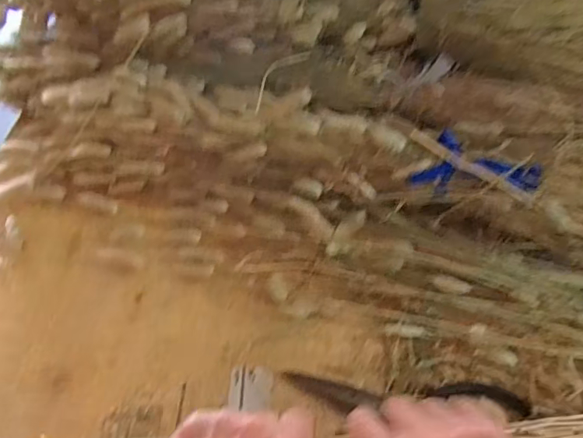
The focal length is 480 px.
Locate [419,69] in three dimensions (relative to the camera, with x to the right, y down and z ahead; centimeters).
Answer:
(15.4, -18.0, 58.1)

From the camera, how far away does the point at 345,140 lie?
0.54 m

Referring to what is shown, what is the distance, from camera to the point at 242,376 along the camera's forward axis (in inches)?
17.46

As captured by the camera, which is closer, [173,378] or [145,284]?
[173,378]

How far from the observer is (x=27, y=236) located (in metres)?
0.53

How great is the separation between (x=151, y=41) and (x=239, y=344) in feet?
1.23

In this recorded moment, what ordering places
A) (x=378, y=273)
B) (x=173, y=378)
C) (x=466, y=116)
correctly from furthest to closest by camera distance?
(x=466, y=116) → (x=378, y=273) → (x=173, y=378)

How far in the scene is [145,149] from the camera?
558mm

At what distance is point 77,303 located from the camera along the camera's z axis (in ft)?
1.61

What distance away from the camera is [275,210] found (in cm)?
54.1

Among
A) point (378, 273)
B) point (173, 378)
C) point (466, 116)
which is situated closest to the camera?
point (173, 378)

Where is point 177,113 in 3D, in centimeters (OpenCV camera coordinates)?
(-12.6, -11.7, 53.7)

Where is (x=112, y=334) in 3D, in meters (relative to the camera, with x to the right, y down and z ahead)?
(-0.174, 0.112, 0.469)

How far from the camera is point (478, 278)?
0.48 m

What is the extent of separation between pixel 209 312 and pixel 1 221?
0.863 ft

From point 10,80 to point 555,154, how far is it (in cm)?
68.4

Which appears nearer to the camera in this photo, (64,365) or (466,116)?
(64,365)

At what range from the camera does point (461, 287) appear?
47.5 cm

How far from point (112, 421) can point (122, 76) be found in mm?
371

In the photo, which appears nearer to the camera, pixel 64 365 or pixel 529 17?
pixel 64 365

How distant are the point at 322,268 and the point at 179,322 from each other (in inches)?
6.12

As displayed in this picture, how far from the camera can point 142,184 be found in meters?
0.57

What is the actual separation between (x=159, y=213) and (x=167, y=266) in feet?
0.23
